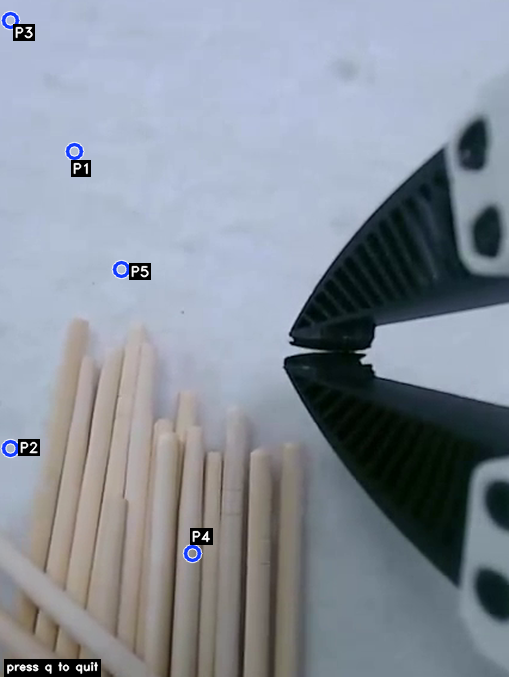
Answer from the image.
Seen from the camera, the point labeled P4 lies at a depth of 13.1 centimeters.
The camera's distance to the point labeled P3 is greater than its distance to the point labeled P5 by 2.9 centimeters.
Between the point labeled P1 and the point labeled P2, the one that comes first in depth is the point labeled P2.
